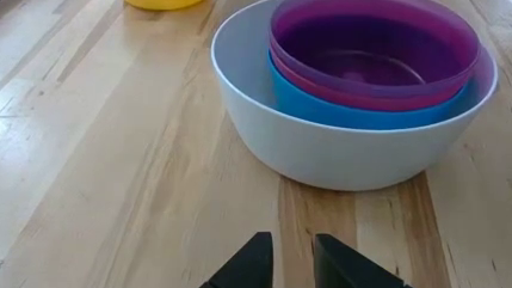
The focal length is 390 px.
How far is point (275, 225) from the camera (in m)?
0.210
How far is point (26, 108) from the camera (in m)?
0.284
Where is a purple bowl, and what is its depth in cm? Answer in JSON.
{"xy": [368, 38], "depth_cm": 27.6}
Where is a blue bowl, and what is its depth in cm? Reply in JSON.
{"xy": [303, 106], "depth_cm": 20.3}
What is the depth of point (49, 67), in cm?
32.3
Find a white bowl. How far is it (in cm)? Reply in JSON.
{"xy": [331, 157], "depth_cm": 18.9}
